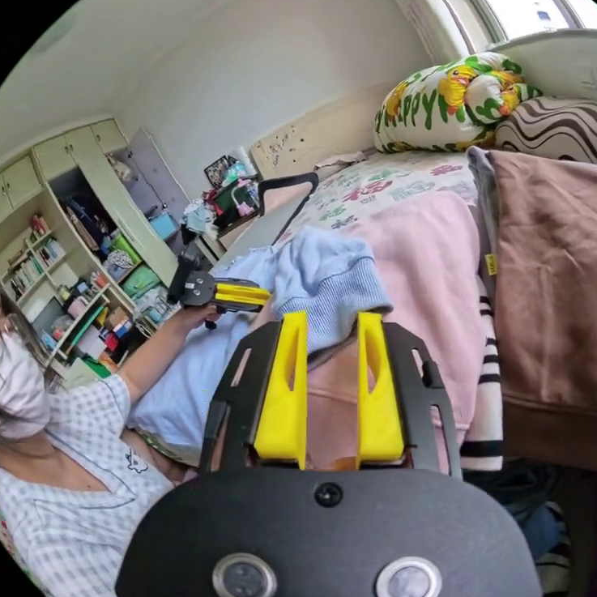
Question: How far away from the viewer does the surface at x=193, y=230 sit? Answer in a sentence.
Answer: The estimated depth of the surface at x=193, y=230 from the camera is 2.301 m.

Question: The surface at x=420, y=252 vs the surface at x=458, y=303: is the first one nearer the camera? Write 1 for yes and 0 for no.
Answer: 0

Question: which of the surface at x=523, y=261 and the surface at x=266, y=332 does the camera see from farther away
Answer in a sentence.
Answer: Comparing the surface at x=266, y=332 and the surface at x=523, y=261, the more distant object is the surface at x=523, y=261.

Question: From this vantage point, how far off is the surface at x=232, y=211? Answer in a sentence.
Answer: The camera is separated from the surface at x=232, y=211 by 2.263 m.

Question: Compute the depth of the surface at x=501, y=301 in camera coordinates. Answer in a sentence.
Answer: From the lens, the surface at x=501, y=301 is about 0.163 m away.

